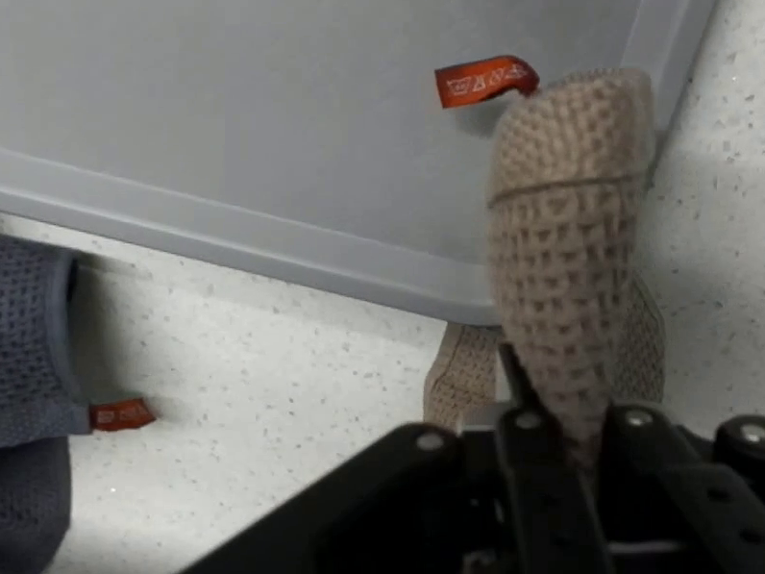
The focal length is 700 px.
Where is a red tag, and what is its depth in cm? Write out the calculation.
Location: (471, 83)
Endpoints: (437, 88), (535, 72)
Apparent size = √((535 − 437)² + (88 − 72)²) = 99 px
True size ≈ 3.4 cm
Depth = focal length × true size ÷ apparent size = 700 × 3.4 ÷ 99 = 24.0 cm
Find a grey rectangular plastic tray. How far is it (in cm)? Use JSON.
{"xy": [198, 116], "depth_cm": 27.6}
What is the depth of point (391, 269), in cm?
28.6
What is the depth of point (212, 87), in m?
0.271
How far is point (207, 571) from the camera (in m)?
0.089
